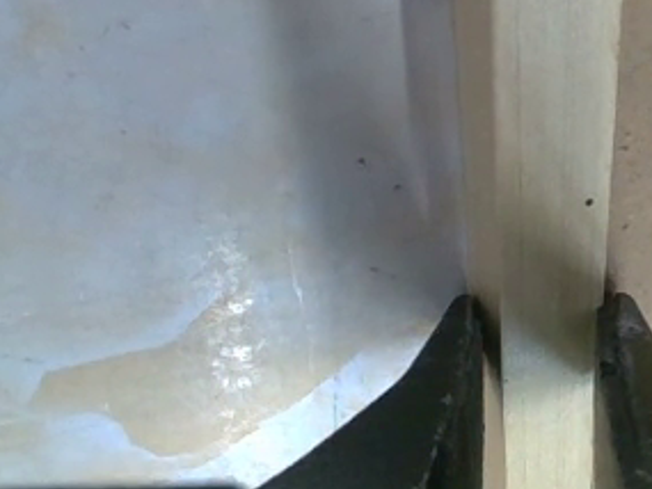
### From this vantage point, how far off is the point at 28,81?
The camera is 11.2 cm from the point at 28,81.

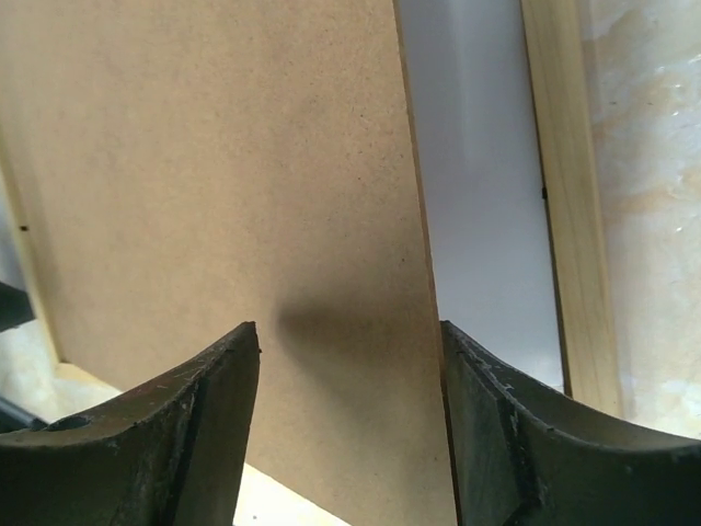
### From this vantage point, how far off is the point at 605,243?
The camera is 17.4 cm from the point at 605,243.

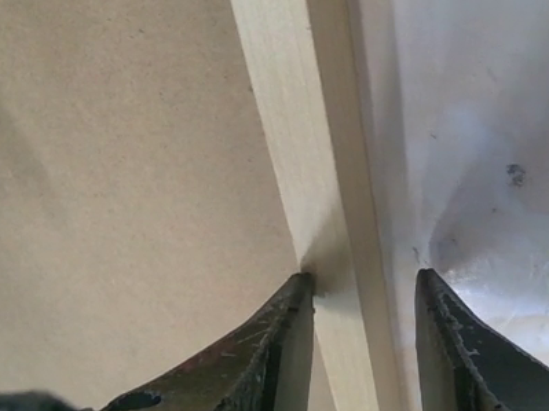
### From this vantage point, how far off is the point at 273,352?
The camera is 9.4 cm from the point at 273,352.

